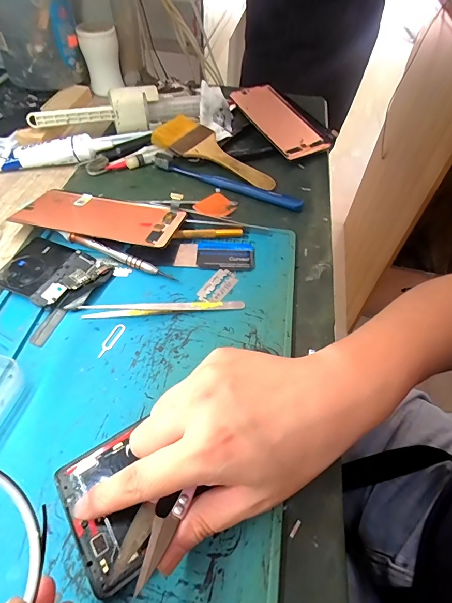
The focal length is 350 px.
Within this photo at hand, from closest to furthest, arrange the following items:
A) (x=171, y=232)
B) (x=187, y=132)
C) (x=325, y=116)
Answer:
(x=171, y=232) < (x=187, y=132) < (x=325, y=116)

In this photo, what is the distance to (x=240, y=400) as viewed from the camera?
18.3cm

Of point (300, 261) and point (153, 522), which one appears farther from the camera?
point (300, 261)

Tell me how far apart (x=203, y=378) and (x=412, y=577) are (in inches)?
12.96

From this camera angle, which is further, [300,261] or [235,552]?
[300,261]

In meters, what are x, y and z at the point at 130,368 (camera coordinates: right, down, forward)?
(-0.072, 0.051, 0.267)

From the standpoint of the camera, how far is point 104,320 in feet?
0.96

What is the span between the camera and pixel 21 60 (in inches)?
18.75

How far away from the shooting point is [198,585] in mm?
191

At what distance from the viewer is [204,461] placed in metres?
0.17

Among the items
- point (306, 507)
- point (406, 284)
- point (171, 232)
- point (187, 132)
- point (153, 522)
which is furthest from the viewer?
point (406, 284)

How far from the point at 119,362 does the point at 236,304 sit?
0.11 meters

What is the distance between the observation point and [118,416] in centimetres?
24.5

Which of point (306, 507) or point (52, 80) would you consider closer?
point (306, 507)

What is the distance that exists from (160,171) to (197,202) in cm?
7.7

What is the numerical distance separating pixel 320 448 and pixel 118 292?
0.21 meters

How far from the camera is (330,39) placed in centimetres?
74.9

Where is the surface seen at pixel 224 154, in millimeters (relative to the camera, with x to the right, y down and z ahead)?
(-2, -178, 428)

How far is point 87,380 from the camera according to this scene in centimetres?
26.0

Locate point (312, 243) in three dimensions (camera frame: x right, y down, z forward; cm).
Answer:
(8.8, -5.9, 35.6)

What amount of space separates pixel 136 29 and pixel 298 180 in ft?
1.17

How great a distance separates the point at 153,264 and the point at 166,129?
0.657 feet

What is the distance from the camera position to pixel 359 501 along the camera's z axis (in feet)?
1.50
